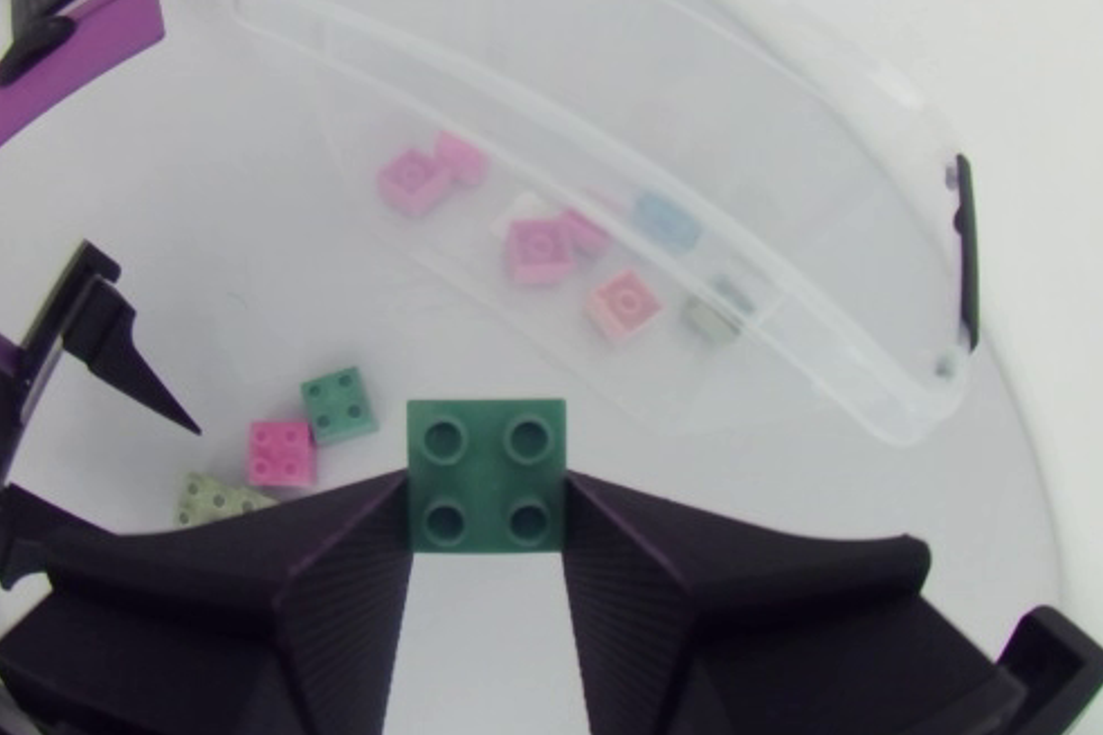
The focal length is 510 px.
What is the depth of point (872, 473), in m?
0.28
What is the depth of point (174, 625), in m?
0.04
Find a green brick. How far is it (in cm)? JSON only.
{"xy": [486, 443], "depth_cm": 9.5}
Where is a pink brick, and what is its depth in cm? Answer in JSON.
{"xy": [281, 443], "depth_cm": 23.1}
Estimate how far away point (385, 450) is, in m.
0.25
